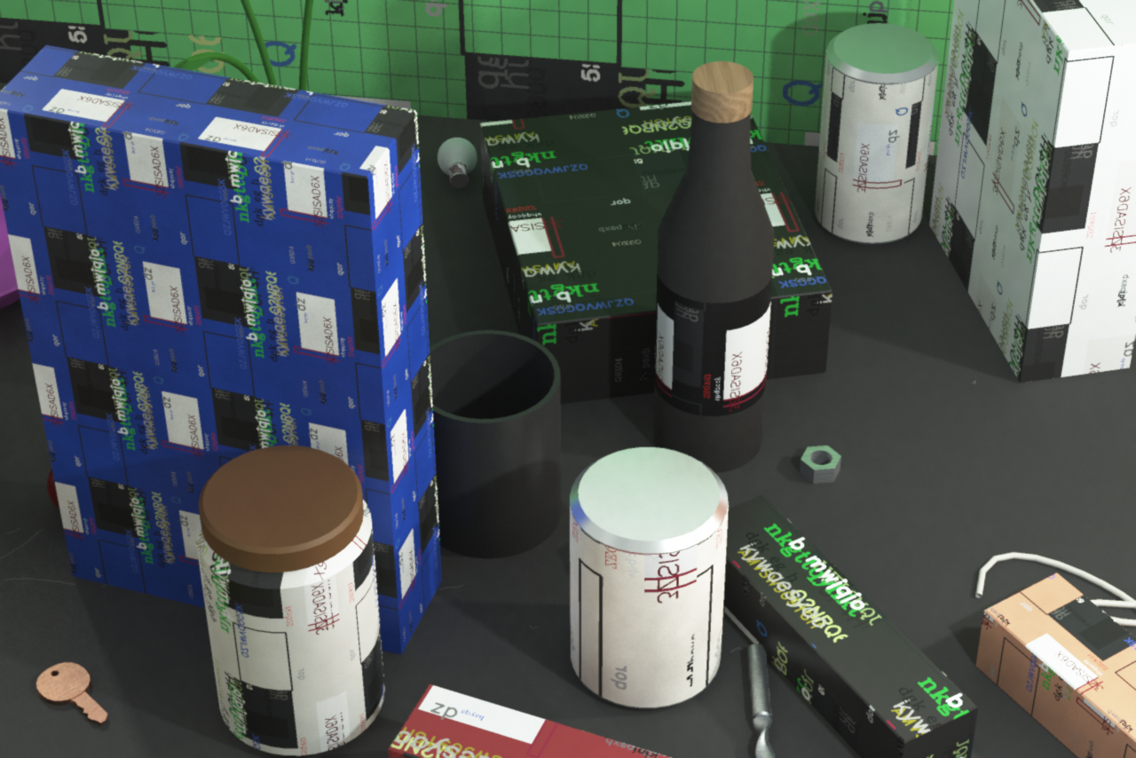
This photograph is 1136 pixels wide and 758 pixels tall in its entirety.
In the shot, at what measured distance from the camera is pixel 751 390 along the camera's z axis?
1.241 metres

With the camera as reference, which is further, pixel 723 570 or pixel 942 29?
pixel 942 29

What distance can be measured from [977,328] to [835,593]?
285mm

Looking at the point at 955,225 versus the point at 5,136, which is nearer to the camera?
the point at 5,136

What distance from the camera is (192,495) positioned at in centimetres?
113.8

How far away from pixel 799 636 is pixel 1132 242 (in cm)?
32.1

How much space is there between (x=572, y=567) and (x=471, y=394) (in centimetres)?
16.5

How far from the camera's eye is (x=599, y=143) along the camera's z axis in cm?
141.6

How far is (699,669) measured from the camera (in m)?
1.123

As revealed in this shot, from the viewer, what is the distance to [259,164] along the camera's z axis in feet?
3.272

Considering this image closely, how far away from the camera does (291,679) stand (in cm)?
106.9

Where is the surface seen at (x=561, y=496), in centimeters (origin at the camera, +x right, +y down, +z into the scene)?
(-0.4, 6.2, 123.5)

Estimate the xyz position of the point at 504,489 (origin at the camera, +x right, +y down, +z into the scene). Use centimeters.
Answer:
(-3.2, 5.6, 118.7)

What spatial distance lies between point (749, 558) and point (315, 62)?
556mm

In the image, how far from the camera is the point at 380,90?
1.557 meters

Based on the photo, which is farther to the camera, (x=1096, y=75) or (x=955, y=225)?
(x=955, y=225)

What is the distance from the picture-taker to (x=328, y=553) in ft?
3.399

